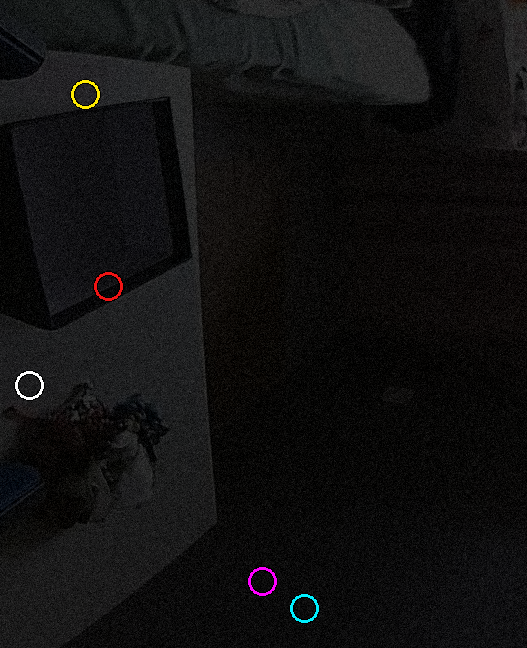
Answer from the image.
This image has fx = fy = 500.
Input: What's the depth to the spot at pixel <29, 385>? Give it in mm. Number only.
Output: 282
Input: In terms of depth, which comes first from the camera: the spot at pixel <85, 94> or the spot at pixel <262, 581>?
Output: spot at pixel <85, 94>
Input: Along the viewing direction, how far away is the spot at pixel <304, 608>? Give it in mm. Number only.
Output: 746
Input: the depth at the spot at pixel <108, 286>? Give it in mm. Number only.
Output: 266
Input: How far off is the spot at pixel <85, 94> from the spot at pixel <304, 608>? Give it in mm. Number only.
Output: 805
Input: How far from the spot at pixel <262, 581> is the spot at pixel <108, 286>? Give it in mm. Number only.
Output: 729
